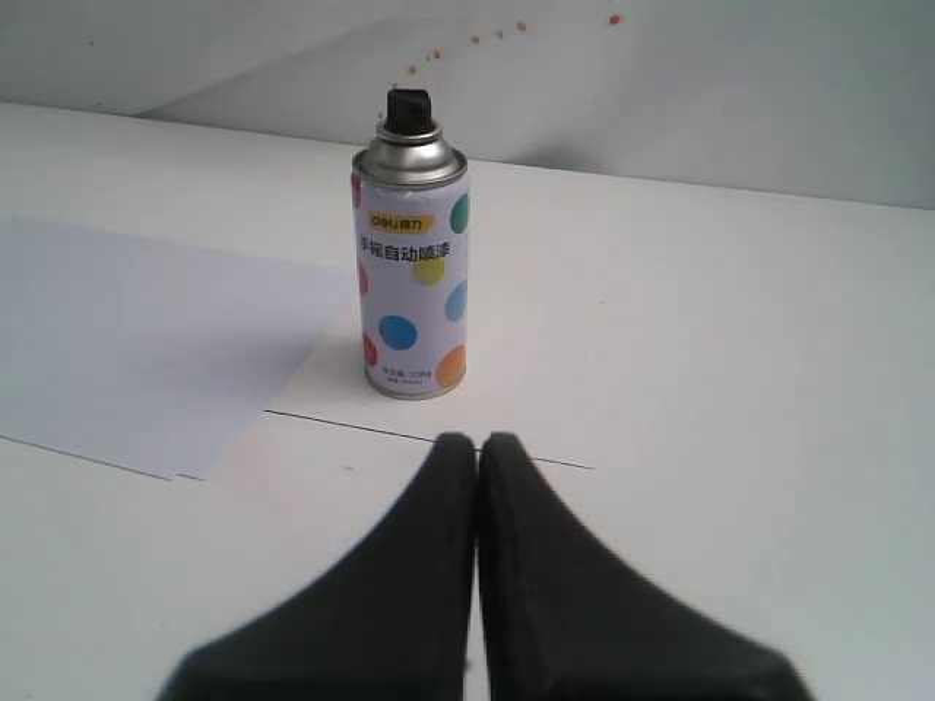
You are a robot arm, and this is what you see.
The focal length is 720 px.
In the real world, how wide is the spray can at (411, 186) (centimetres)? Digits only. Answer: 5.7
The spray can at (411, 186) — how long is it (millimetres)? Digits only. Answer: 167
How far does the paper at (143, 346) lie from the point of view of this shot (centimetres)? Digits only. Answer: 44.6
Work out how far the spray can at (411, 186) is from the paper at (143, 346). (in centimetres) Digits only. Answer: 21.7
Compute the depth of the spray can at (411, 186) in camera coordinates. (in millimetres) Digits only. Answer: 341
